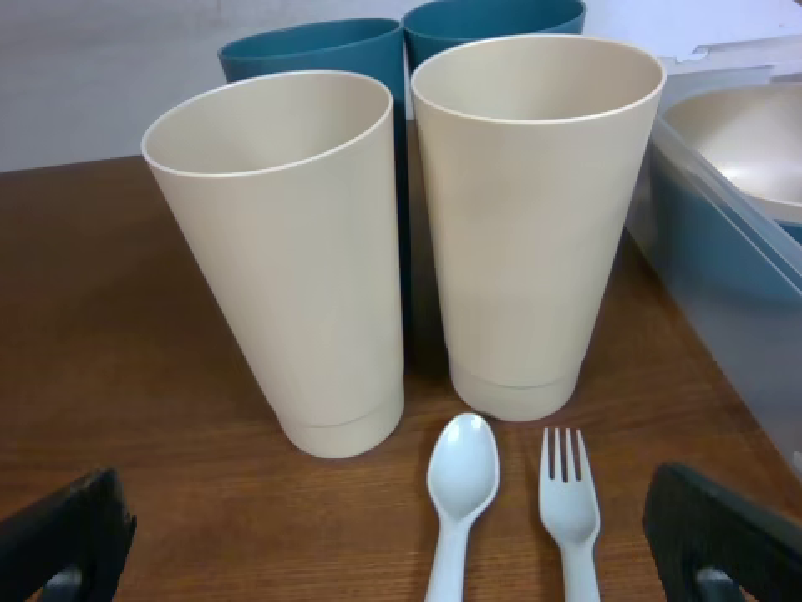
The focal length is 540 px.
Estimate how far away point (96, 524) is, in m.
0.09
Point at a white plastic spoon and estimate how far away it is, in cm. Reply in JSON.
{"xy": [463, 467], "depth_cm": 25.7}
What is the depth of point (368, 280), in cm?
20.8
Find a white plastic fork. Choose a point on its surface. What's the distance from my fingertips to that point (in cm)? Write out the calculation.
Where the fingertips would meet: pixel (387, 494), depth ≈ 9.5 cm
White plastic fork: pixel (567, 490), depth ≈ 24.6 cm
Ahead = object depth − fingertip depth = 24.6 − 9.5 = 15.1 cm
Right of the fingertips ≈ 8.0 cm
Down from the fingertips ≈ 5.2 cm
Straight-line distance = √(ahead² + right² + down²) = √(15.1² + 8.0² + 5.2²) = 17.9 cm
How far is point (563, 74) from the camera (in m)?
0.23
